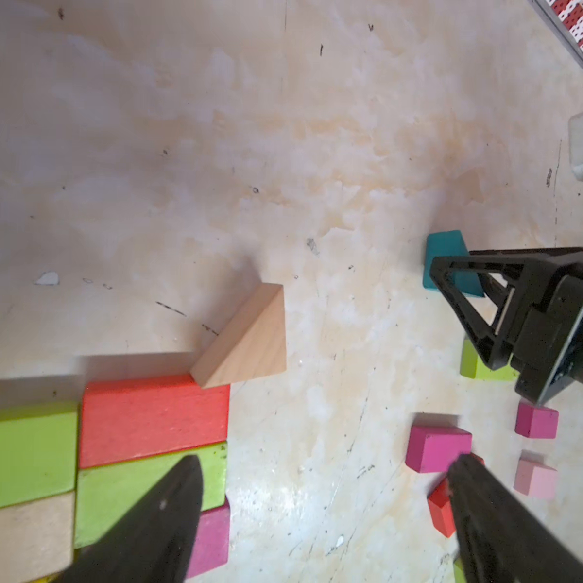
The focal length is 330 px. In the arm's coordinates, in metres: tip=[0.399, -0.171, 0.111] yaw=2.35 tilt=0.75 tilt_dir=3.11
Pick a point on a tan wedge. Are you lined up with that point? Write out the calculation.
Tan wedge: pixel (247, 338)
Spot straight below the gripper: (233, 399)
Gap right in the picture ≈ 0.001 m
Gap up in the picture ≈ 0.029 m
Picture right, in the arm's axes = (cos(yaw), sin(yaw)) = (cos(2.35), sin(2.35)) = (-0.703, 0.711)
Picture up, in the arm's axes = (-sin(yaw), cos(yaw)) = (-0.711, -0.703)
Move = gap right × picture right + gap up × picture up = 0.001 × (-0.703, 0.711) + 0.029 × (-0.711, -0.703) = (-0.021, -0.020) m
New position = tip + move = (0.399, -0.171) + (-0.021, -0.020) = (0.378, -0.191) m
Length of the move = √((-0.021)² + (-0.020)²) = 0.029 m
Lined up (within 0.02 m)? 0.029 ≥ 0.02, so no
